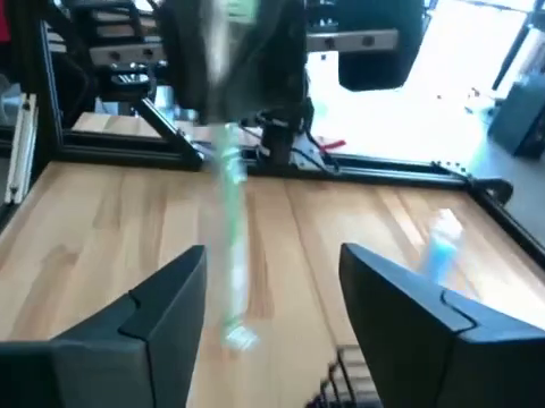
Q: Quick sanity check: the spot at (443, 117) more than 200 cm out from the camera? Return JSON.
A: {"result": true}
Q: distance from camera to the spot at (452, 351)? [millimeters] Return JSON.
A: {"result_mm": 63}
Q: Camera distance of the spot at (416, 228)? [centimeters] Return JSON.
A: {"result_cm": 58.0}
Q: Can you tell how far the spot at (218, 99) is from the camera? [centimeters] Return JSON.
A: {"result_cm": 14.3}
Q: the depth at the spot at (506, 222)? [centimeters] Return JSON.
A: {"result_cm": 62.2}
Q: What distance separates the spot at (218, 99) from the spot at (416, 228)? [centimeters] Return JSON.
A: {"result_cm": 50.4}
